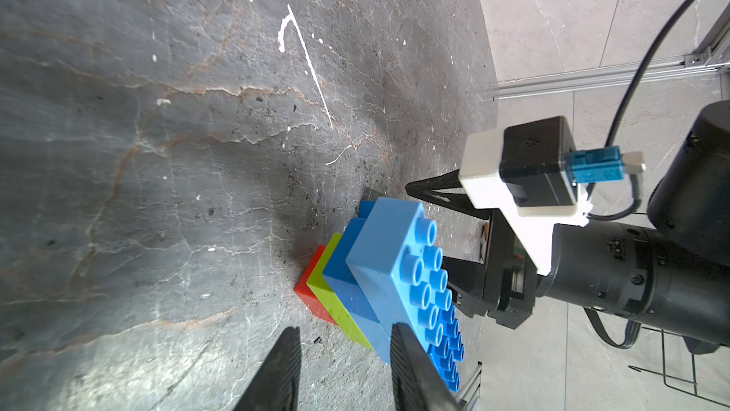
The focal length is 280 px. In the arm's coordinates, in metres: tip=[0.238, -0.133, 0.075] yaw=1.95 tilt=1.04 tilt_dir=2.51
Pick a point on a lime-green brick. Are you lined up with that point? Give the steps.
Lime-green brick: pixel (323, 293)
Where the gripper would land, going straight down: (235, 301)
Gap right in the picture: about 0.030 m
Gap up in the picture: about 0.000 m
Picture right, in the arm's axes = (cos(yaw), sin(yaw)) = (cos(1.95), sin(1.95)) = (-0.370, 0.929)
Picture up, in the arm's axes = (-sin(yaw), cos(yaw)) = (-0.929, -0.370)
Move = gap right * picture right + gap up * picture up = 0.030 * (-0.370, 0.929) + 0.000 * (-0.929, -0.370) = (-0.011, 0.028) m
Target = tip + move = (0.238, -0.133) + (-0.011, 0.028) = (0.227, -0.105) m
Length of the move = sqrt((-0.011)^2 + 0.028^2) = 0.030 m
Lined up (within 0.02 m)? 0.030 >= 0.02, so no
